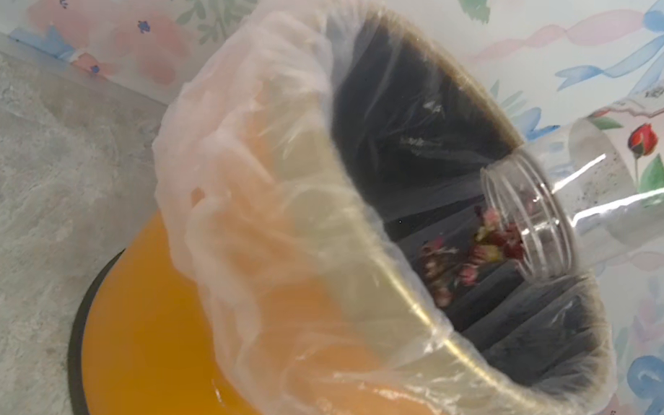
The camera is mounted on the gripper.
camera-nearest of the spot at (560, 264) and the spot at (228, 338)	spot at (228, 338)
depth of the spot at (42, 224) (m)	0.362
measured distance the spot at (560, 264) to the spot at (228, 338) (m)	0.167
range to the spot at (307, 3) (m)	0.210
